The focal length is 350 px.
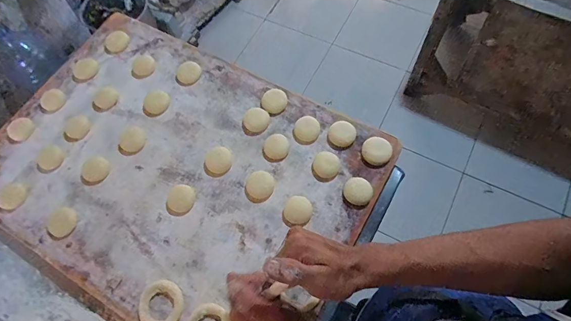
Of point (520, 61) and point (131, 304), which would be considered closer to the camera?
point (131, 304)

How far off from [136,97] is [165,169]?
0.160m

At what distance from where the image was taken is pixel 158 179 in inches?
21.84

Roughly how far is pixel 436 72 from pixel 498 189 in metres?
0.550

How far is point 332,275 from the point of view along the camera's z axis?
0.335 m

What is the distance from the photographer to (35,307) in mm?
510

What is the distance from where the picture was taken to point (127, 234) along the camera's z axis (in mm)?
523

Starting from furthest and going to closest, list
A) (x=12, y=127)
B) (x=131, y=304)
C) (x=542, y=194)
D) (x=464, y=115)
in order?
(x=464, y=115) → (x=542, y=194) → (x=12, y=127) → (x=131, y=304)

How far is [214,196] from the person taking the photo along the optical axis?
0.536m

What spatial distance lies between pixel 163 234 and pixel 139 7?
1547 mm

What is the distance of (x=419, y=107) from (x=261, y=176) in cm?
130.6

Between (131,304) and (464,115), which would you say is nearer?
(131,304)

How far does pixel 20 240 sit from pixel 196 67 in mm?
394

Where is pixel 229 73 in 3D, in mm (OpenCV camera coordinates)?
(-100, -154, 624)

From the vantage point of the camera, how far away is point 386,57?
180.8 cm

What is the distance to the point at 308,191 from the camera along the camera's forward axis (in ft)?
1.740

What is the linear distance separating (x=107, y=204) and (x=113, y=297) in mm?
141

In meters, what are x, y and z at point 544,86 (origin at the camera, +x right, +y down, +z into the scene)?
(1.052, -0.299, 1.457)

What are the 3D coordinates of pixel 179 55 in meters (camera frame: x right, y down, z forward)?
(-0.198, -0.195, 0.658)

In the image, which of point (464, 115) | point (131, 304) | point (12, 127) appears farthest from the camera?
point (464, 115)

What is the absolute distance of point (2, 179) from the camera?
0.571m

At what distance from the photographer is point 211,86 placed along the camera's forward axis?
0.620m

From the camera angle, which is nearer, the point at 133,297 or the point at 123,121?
the point at 133,297
